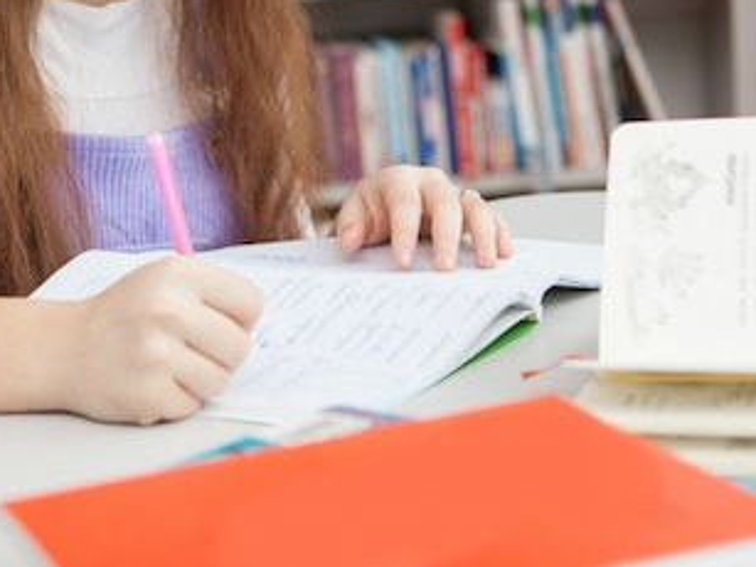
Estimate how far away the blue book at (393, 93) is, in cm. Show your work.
Edge pixels: (388, 39), (403, 163)
True size ≈ 21.7 cm
Apparent size = √((403 − 388)² + (163 − 39)²) = 125 px
Focal length ≈ 1710 px
Distance from the camera = focal length × true size ÷ apparent size = 1710 × 21.7 ÷ 125 = 296.9 cm
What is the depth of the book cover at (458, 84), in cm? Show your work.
Edge pixels: (451, 9), (476, 177)
True size ≈ 29.5 cm
Apparent size = √((476 − 451)² + (177 − 9)²) = 170 px
Distance from the camera = focal length × true size ÷ apparent size = 1710 × 29.5 ÷ 170 = 296.7 cm
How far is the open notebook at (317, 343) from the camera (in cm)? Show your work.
Edge pixels: (34, 297), (600, 268)
True size ≈ 33.6 cm
Apparent size = √((600 − 34)² + (297 − 268)²) = 567 px
Distance from the camera = focal length × true size ÷ apparent size = 1710 × 33.6 ÷ 567 = 101.3 cm
